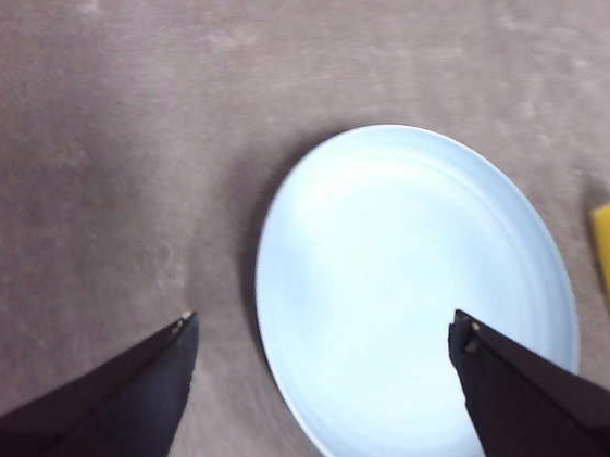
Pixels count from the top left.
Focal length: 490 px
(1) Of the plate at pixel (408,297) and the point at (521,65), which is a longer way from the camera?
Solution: point at (521,65)
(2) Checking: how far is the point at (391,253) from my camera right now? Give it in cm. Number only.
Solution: 29.9
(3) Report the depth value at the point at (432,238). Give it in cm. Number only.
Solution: 31.3
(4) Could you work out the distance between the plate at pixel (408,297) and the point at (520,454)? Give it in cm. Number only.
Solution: 19.8
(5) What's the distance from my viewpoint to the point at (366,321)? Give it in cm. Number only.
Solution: 27.8
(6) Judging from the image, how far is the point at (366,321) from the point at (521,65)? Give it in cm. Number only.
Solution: 27.3
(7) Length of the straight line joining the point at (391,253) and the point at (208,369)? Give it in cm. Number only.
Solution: 12.7
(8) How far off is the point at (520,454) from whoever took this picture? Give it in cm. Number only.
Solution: 9.6
